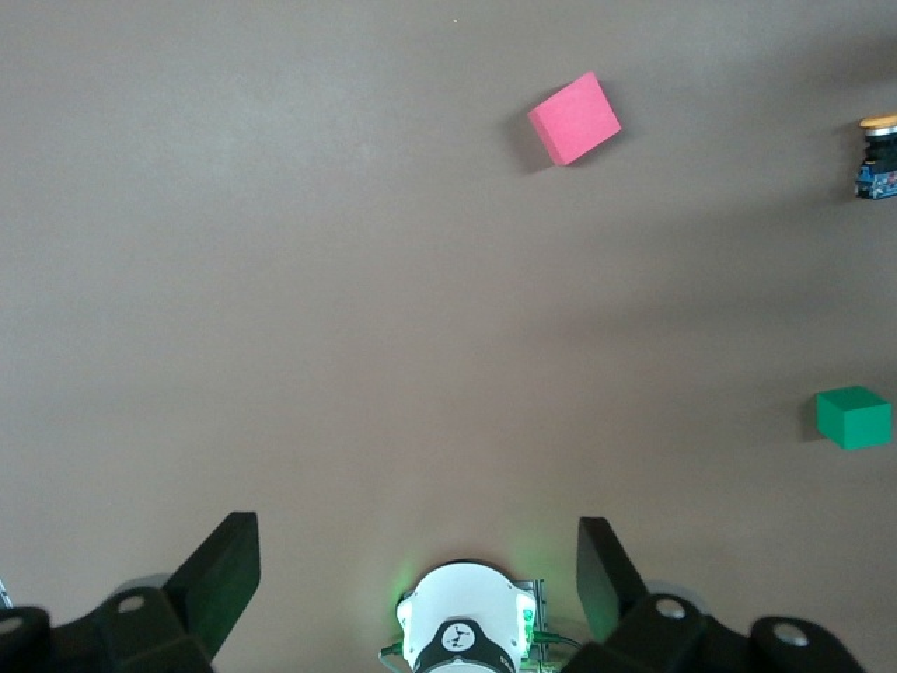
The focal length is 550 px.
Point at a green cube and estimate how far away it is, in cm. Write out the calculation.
Position in the image: (852, 418)
Edges: (850, 387), (858, 448)
Span in the image = √((858 - 850)² + (448 - 387)²) = 62 px
True span ≈ 7.0 cm
Depth = focal length · true span / span in the image = 550 · 7.0 / 62 = 62.1 cm
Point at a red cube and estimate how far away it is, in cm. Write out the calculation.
Position in the image: (575, 119)
Edges: (556, 91), (593, 148)
Span in the image = √((593 - 556)² + (148 - 91)²) = 68 px
True span ≈ 6.1 cm
Depth = focal length · true span / span in the image = 550 · 6.1 / 68 = 49.3 cm
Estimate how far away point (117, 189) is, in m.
0.59
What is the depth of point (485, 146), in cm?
56.2
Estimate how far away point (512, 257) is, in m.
0.60
